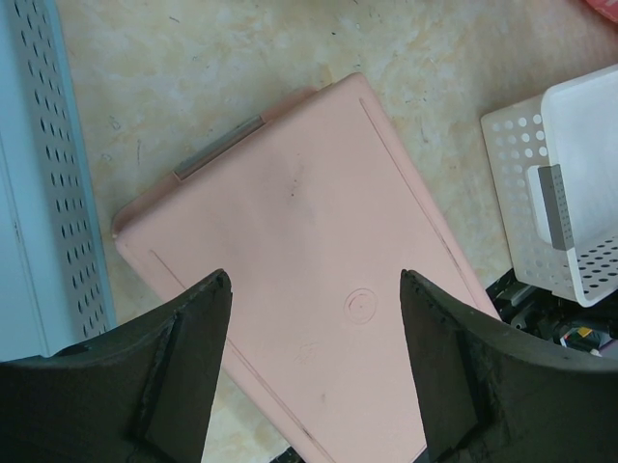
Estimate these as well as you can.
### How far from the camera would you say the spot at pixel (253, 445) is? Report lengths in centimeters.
About 32.9 cm.

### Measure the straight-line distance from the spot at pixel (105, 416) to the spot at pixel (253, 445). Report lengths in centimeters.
31.0 cm

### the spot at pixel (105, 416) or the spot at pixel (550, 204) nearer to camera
It looks like the spot at pixel (105, 416) is nearer.

